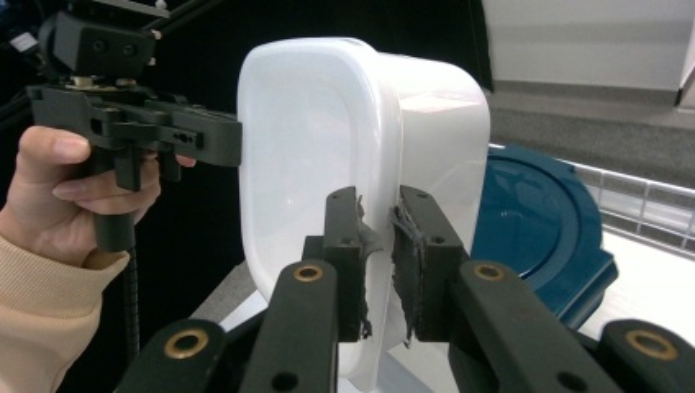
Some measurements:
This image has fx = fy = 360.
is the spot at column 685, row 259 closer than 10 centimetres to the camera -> No
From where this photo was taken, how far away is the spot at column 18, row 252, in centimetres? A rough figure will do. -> About 25 centimetres
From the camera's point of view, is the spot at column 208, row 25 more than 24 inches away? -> Yes
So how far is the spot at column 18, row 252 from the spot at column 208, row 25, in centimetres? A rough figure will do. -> About 98 centimetres
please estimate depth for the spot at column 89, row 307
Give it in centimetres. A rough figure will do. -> About 28 centimetres
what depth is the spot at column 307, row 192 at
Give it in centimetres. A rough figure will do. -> About 17 centimetres
